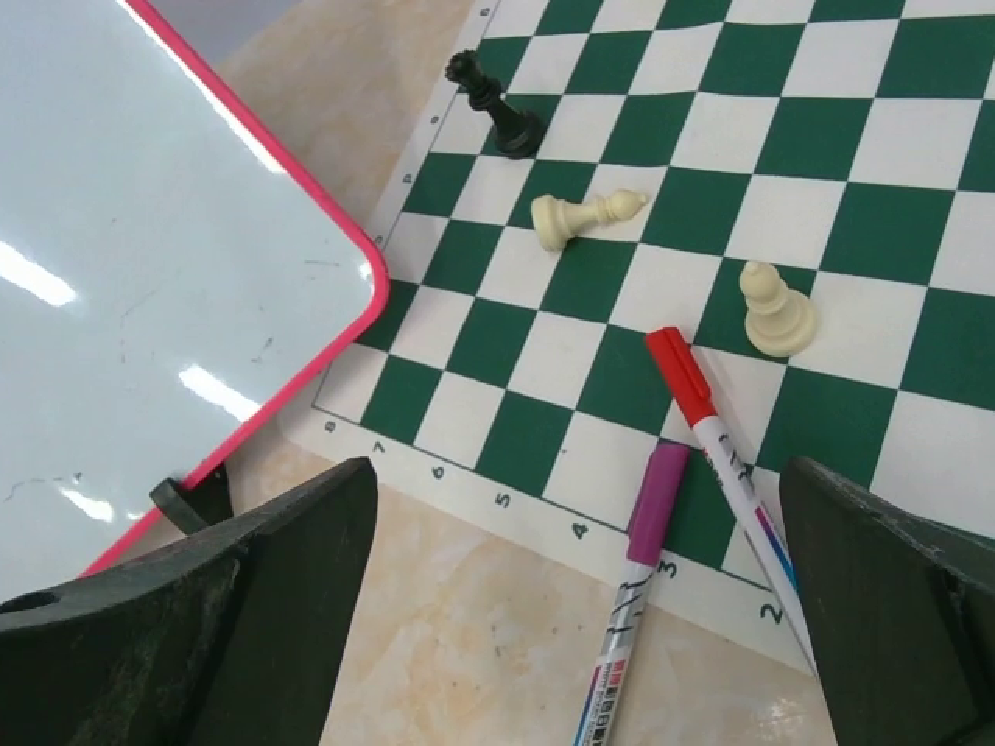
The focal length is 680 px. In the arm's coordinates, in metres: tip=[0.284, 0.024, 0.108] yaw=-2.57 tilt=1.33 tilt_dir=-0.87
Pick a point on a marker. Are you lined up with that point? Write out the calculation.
Marker: at (657, 491)
Spot straight below the gripper: (710, 544)
Error right in the image ≈ -0.014 m
Error up in the image ≈ 0.017 m
Image right, in the arm's axes = (cos(yaw), sin(yaw)) = (cos(-2.57), sin(-2.57)) = (-0.841, -0.541)
Image up, in the arm's axes = (-sin(yaw), cos(yaw)) = (0.541, -0.841)
Move = error right · image right + error up · image up = -0.014 · (-0.841, -0.541) + 0.017 · (0.541, -0.841) = (0.021, -0.007) m
Target = tip + move = (0.284, 0.024) + (0.021, -0.007) = (0.305, 0.017) m
Distance to move = √(0.021² + (-0.007)²) = 0.022 m
Lined up (within 0.02 m)? 0.022 ≥ 0.02, so no
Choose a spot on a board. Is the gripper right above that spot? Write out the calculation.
Board: at (914, 148)
Spot straight below the gripper: (710, 544)
Error right in the image ≈ 0.088 m
Error up in the image ≈ 0.131 m
Image right, in the arm's axes = (cos(yaw), sin(yaw)) = (cos(-2.57), sin(-2.57)) = (-0.841, -0.541)
Image up, in the arm's axes = (-sin(yaw), cos(yaw)) = (0.541, -0.841)
Move = error right · image right + error up · image up = 0.088 · (-0.841, -0.541) + 0.131 · (0.541, -0.841) = (-0.003, -0.158) m
Target = tip + move = (0.284, 0.024) + (-0.003, -0.158) = (0.281, -0.134) m
Distance to move = √((-0.003)² + (-0.158)²) = 0.158 m
Lined up (within 0.02 m)? 0.158 ≥ 0.02, so no
